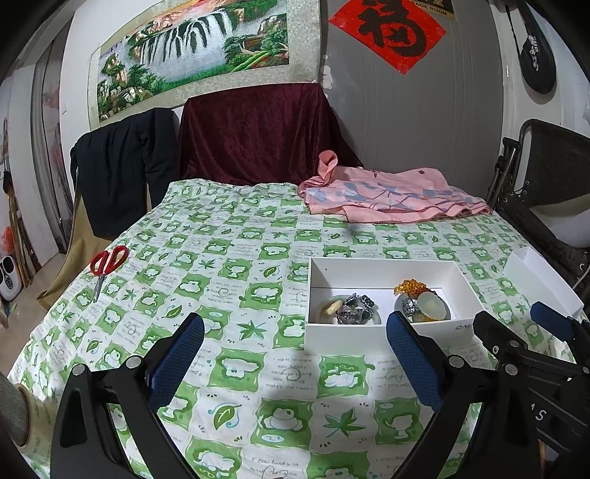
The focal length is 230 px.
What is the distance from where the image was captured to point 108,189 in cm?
62.5

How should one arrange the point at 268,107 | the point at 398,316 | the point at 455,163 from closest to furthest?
the point at 398,316
the point at 268,107
the point at 455,163

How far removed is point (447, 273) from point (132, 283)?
429mm

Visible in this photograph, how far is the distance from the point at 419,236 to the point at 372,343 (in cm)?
26.7

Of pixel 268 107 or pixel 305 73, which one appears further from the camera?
pixel 305 73

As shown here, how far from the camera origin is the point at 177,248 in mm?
344

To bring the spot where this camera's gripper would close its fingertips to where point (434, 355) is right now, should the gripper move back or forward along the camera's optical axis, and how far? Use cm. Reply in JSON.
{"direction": "back", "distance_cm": 6.5}

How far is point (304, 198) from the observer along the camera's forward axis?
469mm

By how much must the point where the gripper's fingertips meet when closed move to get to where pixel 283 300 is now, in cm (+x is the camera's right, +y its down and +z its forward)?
(-1.5, 2.1, 11.9)

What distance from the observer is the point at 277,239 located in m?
0.36

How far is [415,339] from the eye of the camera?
77mm

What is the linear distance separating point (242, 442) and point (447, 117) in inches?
38.49

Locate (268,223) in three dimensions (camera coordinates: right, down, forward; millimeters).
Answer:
(-50, -49, 405)

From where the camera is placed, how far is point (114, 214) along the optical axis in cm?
66.4

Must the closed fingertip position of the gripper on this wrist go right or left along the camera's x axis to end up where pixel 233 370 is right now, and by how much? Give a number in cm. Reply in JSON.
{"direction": "left", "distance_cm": 5.5}

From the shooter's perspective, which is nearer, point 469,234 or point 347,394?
point 347,394

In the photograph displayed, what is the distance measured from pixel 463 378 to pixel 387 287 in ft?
0.71

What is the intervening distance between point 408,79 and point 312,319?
82.3 centimetres

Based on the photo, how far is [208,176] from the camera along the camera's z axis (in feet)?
1.99

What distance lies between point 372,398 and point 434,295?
128 mm

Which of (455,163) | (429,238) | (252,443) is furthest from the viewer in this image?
(455,163)

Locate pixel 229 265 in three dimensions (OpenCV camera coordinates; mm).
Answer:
(-93, 20, 304)

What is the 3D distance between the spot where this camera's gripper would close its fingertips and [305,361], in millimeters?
84

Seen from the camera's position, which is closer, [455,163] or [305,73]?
[305,73]

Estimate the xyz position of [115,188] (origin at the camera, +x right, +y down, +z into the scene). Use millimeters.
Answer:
(-686, -239, 632)

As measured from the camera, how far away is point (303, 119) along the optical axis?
0.50 metres

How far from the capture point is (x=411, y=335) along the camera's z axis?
0.263 ft
